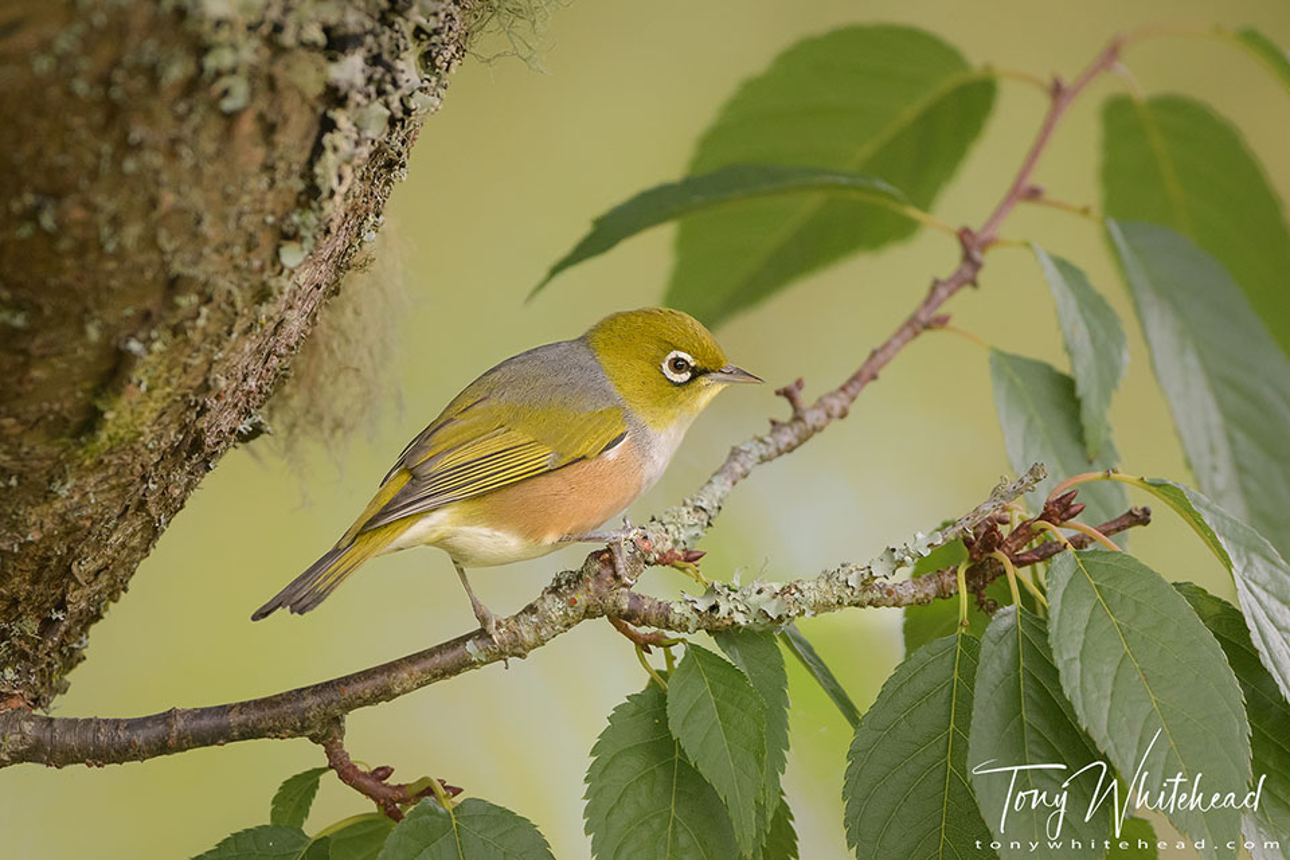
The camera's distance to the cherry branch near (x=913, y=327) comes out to 37 centimetres.
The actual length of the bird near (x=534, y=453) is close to 10 centimetres.
